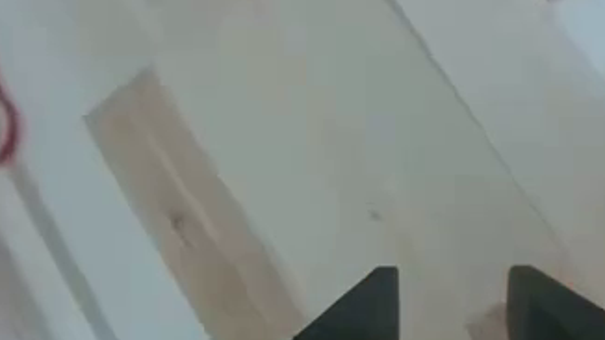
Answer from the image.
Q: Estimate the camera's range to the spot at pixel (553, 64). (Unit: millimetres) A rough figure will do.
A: ~201 millimeters
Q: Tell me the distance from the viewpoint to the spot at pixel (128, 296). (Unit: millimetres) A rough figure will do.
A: ~258 millimeters
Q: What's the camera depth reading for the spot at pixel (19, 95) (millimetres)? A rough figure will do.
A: ~277 millimeters
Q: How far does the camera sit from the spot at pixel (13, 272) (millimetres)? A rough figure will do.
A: ~278 millimeters
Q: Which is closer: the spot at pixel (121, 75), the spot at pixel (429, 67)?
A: The spot at pixel (429, 67)
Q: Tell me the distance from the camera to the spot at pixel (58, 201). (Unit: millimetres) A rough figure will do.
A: ~270 millimeters
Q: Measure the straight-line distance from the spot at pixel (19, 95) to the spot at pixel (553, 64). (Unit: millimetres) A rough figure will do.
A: ~218 millimeters
